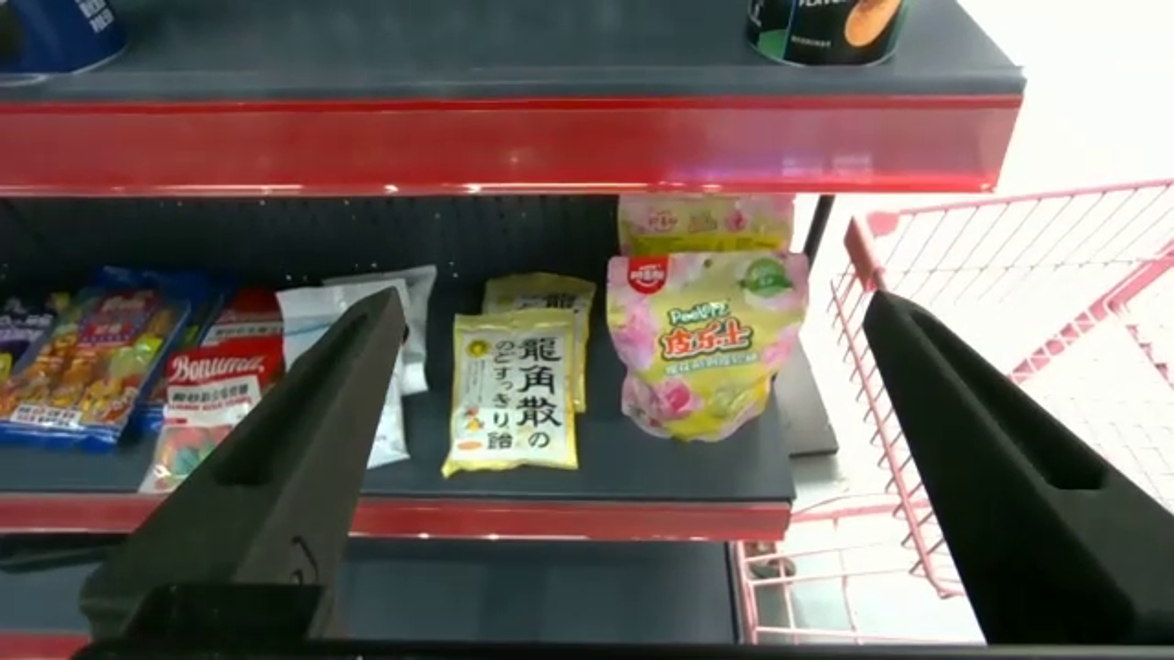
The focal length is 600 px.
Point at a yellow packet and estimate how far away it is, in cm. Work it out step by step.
Location: (510, 424)
Edge pixels: (453, 394), (569, 391)
Size in pixels = √((569 - 453)² + (394 - 391)²) = 116 px
Physical size ≈ 12.1 cm
Distance = focal length × physical size / size in pixels = 600 × 12.1 / 116 = 62.6 cm
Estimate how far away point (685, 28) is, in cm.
27.9
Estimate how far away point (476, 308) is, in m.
0.727
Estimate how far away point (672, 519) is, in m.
0.582
